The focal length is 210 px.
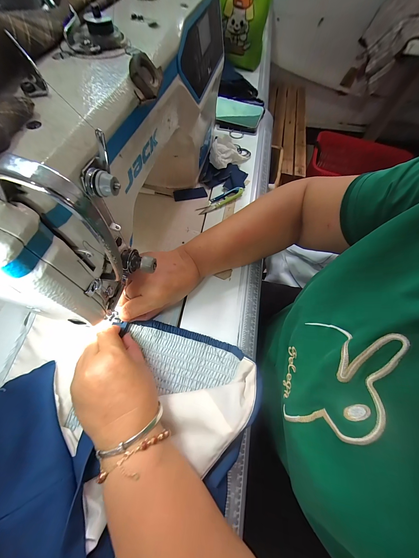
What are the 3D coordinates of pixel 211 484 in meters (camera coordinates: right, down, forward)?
(0.002, 0.206, 0.206)

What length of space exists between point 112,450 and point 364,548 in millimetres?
192

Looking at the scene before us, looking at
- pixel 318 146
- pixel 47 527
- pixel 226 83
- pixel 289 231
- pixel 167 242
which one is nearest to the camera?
pixel 47 527

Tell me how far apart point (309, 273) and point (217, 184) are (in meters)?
0.370

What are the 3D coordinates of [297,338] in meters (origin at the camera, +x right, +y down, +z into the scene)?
(0.105, 0.072, 0.245)

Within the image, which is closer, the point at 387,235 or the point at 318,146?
the point at 387,235

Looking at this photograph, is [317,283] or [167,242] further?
[167,242]

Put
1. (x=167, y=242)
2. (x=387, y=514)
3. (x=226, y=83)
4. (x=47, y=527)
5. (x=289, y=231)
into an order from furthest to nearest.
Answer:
(x=226, y=83) > (x=167, y=242) > (x=289, y=231) > (x=47, y=527) > (x=387, y=514)

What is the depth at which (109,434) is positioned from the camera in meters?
0.185

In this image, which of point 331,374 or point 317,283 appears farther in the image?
point 317,283

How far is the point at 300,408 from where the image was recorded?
206 millimetres

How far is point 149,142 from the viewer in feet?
0.637

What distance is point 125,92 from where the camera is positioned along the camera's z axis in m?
0.150

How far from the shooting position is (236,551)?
16.9 cm

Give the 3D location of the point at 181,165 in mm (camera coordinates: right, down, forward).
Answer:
(-49, -196, 356)

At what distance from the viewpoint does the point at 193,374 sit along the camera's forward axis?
26.6 cm

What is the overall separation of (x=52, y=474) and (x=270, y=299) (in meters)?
0.431

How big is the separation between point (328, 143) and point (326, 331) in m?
1.481

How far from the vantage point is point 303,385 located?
0.700ft

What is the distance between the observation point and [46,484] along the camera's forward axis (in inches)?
7.17

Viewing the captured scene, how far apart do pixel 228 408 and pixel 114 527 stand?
0.127 meters

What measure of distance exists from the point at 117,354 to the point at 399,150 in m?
1.877

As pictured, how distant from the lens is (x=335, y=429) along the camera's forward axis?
0.578 ft
